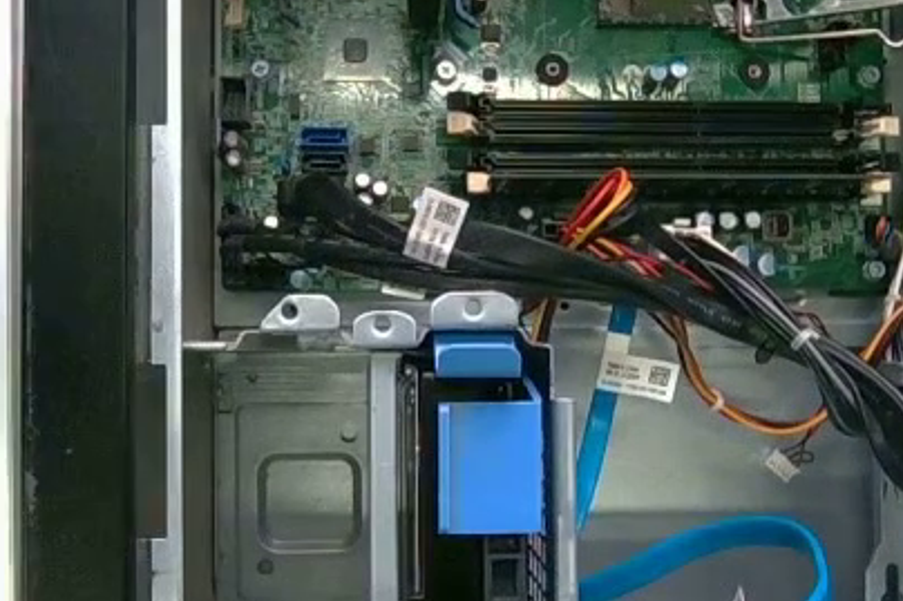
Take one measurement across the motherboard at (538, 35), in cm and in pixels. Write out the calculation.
Real size ~ 23.0 cm
Edges: (222, 35), (872, 35)
Size in the image = 872 - 222 = 650 px
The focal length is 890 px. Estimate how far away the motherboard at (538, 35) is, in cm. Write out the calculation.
Distance from the camera = focal length * real size / size in the image = 890 * 23.0 / 650 = 31.5 cm
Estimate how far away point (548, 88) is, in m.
0.322
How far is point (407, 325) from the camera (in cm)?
17.6
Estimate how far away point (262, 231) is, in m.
0.278
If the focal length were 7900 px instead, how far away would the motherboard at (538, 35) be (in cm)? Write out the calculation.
Distance from the camera = focal length * real size / size in the image = 7900 * 23.0 / 650 = 279.5 cm
